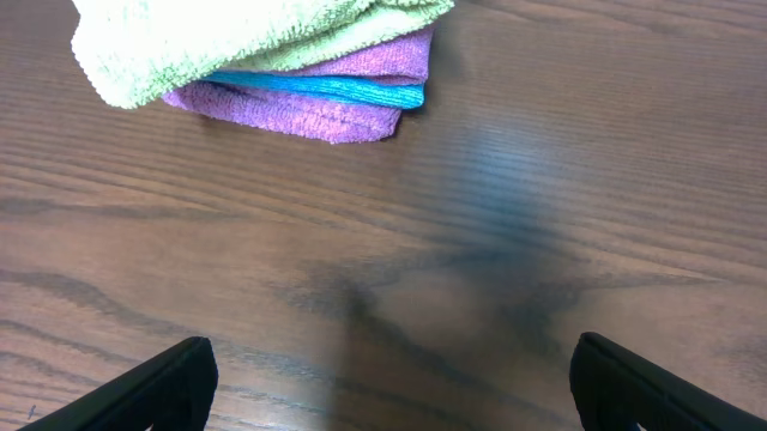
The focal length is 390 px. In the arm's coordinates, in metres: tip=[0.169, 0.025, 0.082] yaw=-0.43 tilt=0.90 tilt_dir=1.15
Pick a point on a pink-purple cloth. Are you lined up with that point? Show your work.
Pink-purple cloth: pixel (278, 111)
Going straight down, the gripper lands at: (384, 375)
Offset right in the image ≈ -0.066 m
Offset up in the image ≈ 0.147 m
Image right, in the arm's axes = (cos(yaw), sin(yaw)) = (cos(-0.43), sin(-0.43)) = (0.909, -0.417)
Image up, in the arm's axes = (-sin(yaw), cos(yaw)) = (0.417, 0.909)
Move = offset right × image right + offset up × image up = -0.066 × (0.909, -0.417) + 0.147 × (0.417, 0.909) = (0.001, 0.161) m
New position = tip + move = (0.169, 0.025) + (0.001, 0.161) = (0.170, 0.186) m
Distance to move = √(0.001² + 0.161²) = 0.161 m
Lined up (within 0.02 m)? 0.161 ≥ 0.02, so no
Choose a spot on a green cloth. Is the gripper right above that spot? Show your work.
Green cloth: pixel (150, 43)
Going straight down, the gripper lands at: (384, 375)
Offset right in the image ≈ -0.099 m
Offset up in the image ≈ 0.123 m
Image right, in the arm's axes = (cos(yaw), sin(yaw)) = (cos(-0.43), sin(-0.43)) = (0.909, -0.417)
Image up, in the arm's axes = (-sin(yaw), cos(yaw)) = (0.417, 0.909)
Move = offset right × image right + offset up × image up = -0.099 × (0.909, -0.417) + 0.123 × (0.417, 0.909) = (-0.039, 0.153) m
New position = tip + move = (0.169, 0.025) + (-0.039, 0.153) = (0.130, 0.178) m
Distance to move = √((-0.039)² + 0.153²) = 0.158 m
Lined up (within 0.02 m)? 0.158 ≥ 0.02, so no
